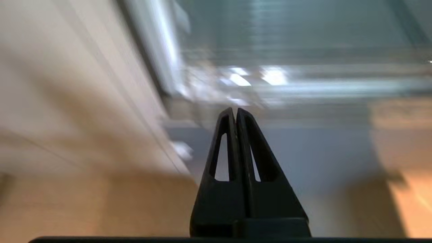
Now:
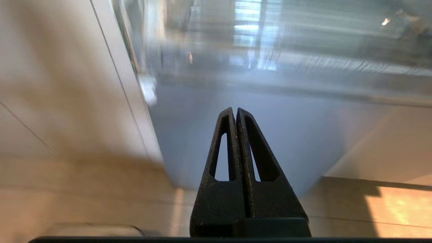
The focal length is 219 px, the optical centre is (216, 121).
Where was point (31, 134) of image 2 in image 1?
[70, 163]
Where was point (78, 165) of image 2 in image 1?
[114, 180]
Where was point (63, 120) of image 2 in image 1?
[98, 154]
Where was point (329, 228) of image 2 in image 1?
[356, 225]
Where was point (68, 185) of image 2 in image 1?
[109, 199]
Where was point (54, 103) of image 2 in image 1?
[89, 144]
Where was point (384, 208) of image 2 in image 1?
[413, 203]
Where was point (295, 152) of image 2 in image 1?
[323, 173]
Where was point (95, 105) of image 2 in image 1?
[126, 144]
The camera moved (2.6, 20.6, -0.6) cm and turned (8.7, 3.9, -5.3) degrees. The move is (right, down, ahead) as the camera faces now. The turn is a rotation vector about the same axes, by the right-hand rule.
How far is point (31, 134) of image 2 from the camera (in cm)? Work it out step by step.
Same point in image 1: (70, 163)
Lens distortion: small
With the camera's turn undone = (70, 163) rotated by (-8.7, -3.9, 5.3) degrees = (36, 186)
Parallax in y = 186 - 134 = 52 px
Pixels from centre = 186 - 121 = 65 px
Depth = (focal length · move down - pixels from centre · move ahead) / parallax = (219 · 20.6 - 65 · (-0.6)) / 52 = (4511.4 - (-39)) / 52 = 4550.4 / 52 = 87.5 cm
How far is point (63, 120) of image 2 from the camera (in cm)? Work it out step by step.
Same point in image 1: (98, 154)
Lens distortion: small
With the camera's turn undone = (98, 154) rotated by (-8.7, -3.9, 5.3) degrees = (69, 178)
Parallax in y = 178 - 120 = 58 px
Pixels from centre = 178 - 121 = 57 px
Depth = (focal length · move down - pixels from centre · move ahead) / parallax = (219 · 20.6 - 57 · (-0.6)) / 58 = (4511.4 - (-34.2)) / 58 = 4545.6 / 58 = 78.4 cm
